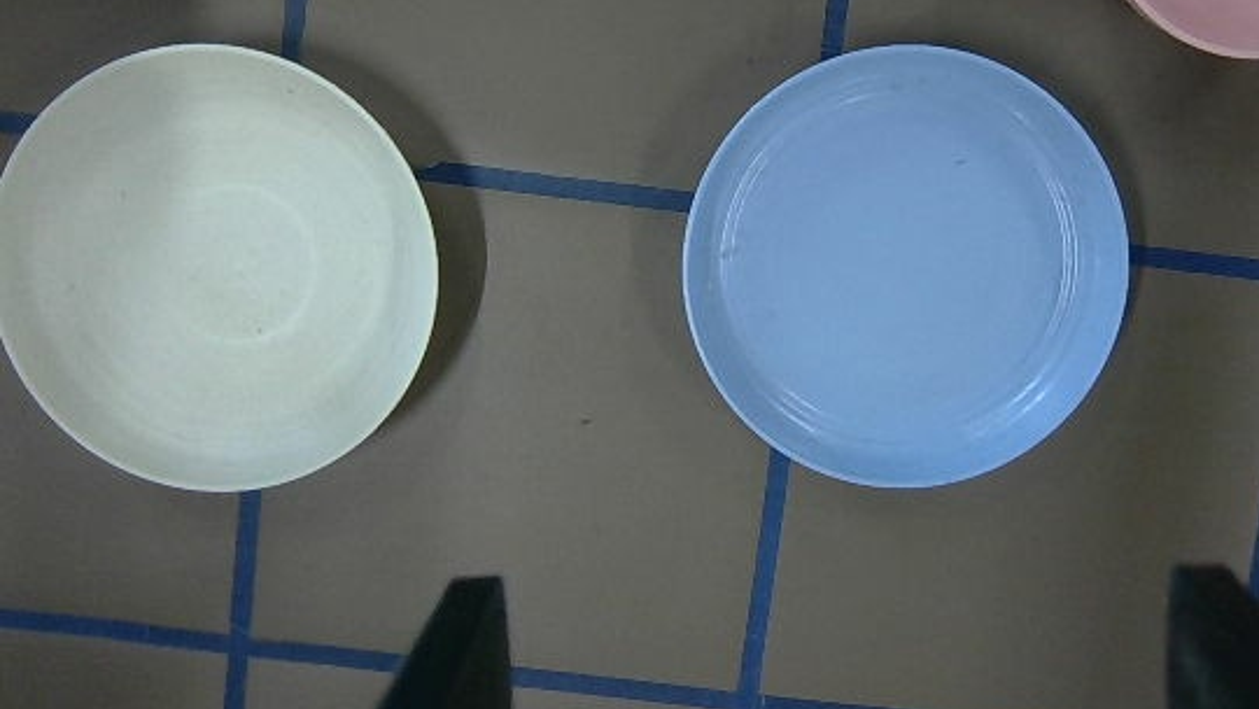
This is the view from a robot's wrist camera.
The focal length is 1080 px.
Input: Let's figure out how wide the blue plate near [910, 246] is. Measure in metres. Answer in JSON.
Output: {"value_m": 0.201}
